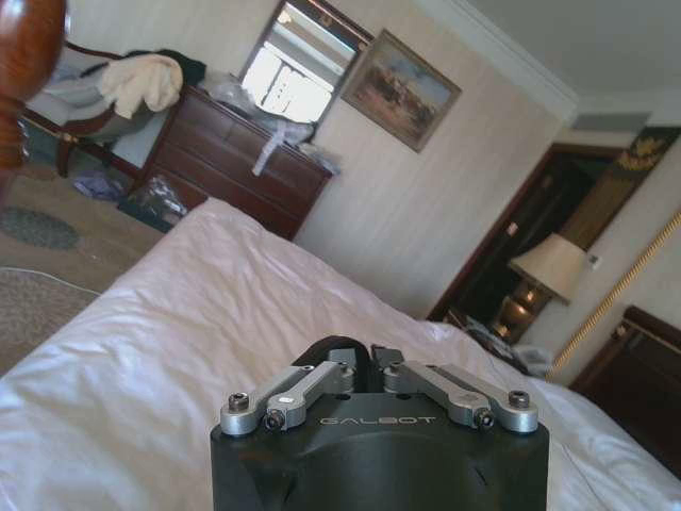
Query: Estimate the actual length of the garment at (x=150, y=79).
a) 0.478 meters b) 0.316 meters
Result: a
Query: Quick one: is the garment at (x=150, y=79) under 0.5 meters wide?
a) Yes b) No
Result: a
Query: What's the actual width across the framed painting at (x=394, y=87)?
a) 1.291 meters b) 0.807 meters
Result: b
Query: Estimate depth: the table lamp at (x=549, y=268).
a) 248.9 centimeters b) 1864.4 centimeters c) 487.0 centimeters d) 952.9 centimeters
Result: a
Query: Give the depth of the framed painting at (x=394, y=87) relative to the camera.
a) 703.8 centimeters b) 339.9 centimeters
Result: b
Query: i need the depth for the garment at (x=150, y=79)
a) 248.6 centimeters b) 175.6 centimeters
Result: a
